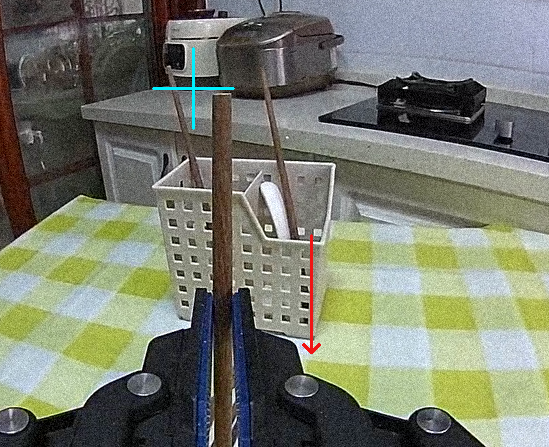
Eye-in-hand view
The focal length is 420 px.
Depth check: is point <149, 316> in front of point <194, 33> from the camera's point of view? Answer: Yep.
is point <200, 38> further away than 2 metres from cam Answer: Nope.
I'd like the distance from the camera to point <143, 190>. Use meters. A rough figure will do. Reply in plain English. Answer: Seen from the camera, point <143, 190> lies at a depth of 1.14 metres.
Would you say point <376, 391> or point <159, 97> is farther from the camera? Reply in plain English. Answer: Of point <376, 391> and point <159, 97>, the more distant from the viewpoint is point <159, 97>.
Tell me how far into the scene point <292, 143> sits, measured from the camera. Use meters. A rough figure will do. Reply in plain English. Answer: Point <292, 143> lies at roughly 0.75 metres from the camera.
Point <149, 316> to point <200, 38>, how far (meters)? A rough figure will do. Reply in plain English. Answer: In the real scene, point <149, 316> and point <200, 38> are separated by 0.98 metres, point to point.
